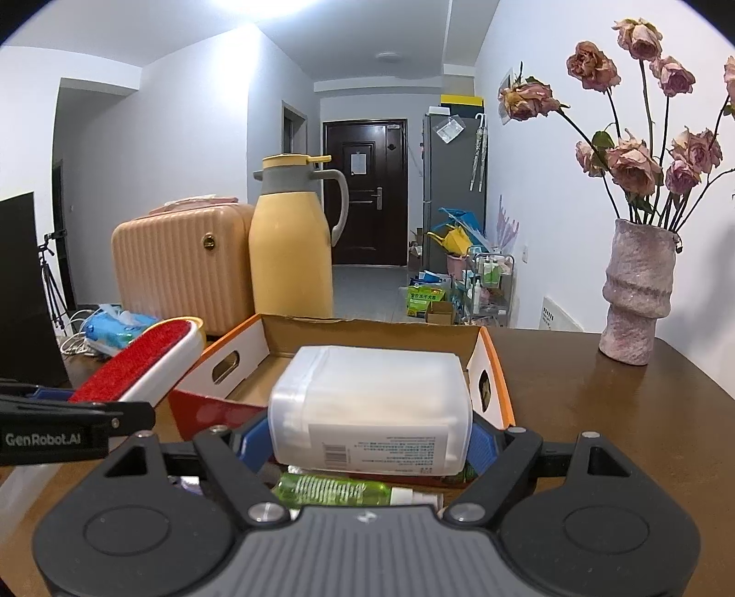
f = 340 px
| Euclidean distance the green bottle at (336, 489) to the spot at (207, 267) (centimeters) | 43.8 |
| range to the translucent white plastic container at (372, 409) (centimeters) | 11.9 |
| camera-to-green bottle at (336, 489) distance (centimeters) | 23.9 |
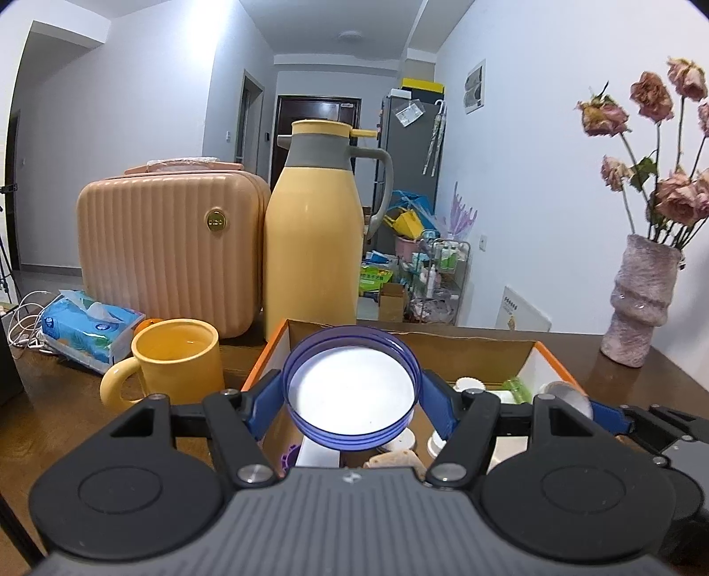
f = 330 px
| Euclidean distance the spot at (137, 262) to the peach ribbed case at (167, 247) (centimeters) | 5.8 |
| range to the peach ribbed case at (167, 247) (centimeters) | 39.0 |
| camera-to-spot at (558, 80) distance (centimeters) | 92.8 |
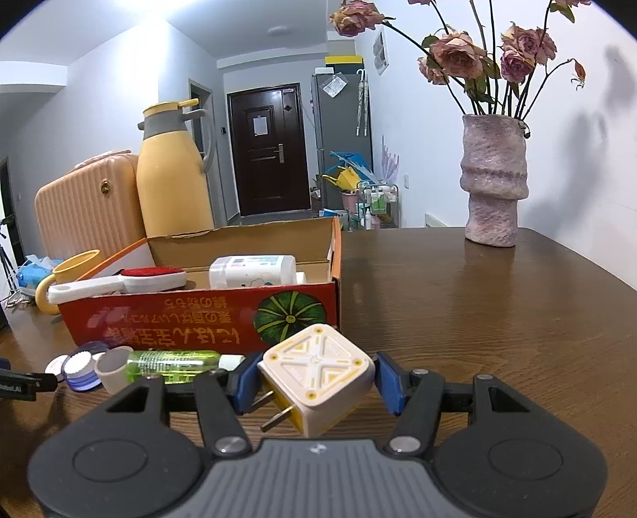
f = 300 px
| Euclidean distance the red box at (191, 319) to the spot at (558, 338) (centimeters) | 35.1 |
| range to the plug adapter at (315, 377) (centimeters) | 11.5 |
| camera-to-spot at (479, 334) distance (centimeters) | 25.4 |
